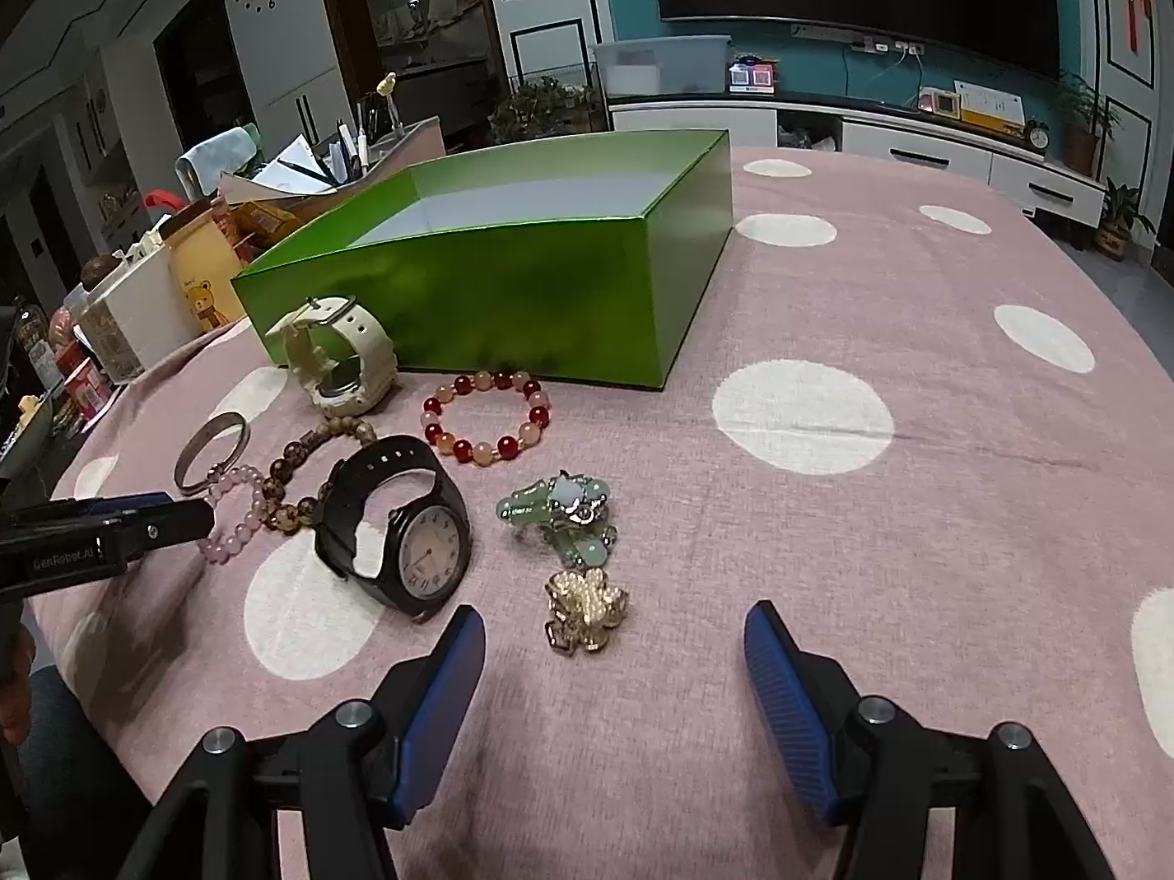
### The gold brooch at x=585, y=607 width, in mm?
About 21 millimeters.

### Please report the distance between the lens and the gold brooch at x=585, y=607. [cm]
About 13.0 centimeters.

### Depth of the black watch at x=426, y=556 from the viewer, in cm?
About 14.3 centimeters.

